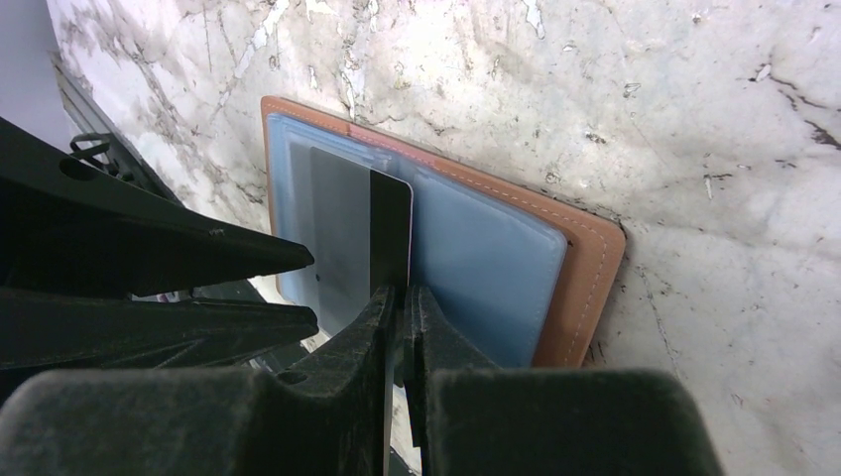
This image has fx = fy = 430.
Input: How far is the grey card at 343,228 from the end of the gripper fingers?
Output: 3.6 centimeters away.
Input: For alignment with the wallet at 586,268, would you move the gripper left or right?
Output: Confirmed: right.
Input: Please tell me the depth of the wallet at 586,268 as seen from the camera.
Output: I'd estimate 10.4 centimeters.
